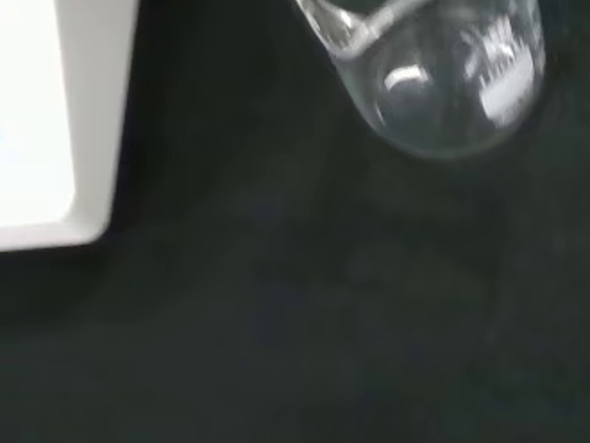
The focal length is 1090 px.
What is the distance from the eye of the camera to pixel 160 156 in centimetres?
30.2

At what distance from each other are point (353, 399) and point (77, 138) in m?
0.10

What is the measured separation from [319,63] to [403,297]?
73mm

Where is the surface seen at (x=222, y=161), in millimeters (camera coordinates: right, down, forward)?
(-20, -16, 296)

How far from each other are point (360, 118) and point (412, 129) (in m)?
0.03

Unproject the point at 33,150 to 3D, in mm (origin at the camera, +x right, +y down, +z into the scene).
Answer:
(-67, -18, 277)

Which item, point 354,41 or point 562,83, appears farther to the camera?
point 562,83

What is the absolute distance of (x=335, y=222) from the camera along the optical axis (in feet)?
0.92

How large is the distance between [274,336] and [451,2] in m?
0.10

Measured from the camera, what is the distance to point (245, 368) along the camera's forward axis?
0.887 feet

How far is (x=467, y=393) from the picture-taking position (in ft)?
0.83

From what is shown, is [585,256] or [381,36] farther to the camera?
[585,256]

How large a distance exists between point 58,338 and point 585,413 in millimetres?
134

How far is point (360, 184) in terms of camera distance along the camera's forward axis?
0.28m

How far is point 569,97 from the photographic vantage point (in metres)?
0.27

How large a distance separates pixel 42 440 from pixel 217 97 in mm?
103

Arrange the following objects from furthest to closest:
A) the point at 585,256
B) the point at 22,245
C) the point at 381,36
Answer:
1. the point at 22,245
2. the point at 585,256
3. the point at 381,36

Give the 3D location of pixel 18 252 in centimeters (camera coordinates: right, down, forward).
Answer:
(-7.7, 0.9, 30.3)

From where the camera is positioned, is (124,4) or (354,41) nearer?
(354,41)

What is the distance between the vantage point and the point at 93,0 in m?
0.29

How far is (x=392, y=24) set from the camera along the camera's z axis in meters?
0.22

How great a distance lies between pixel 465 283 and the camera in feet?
0.86

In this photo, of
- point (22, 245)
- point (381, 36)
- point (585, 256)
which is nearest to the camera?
point (381, 36)
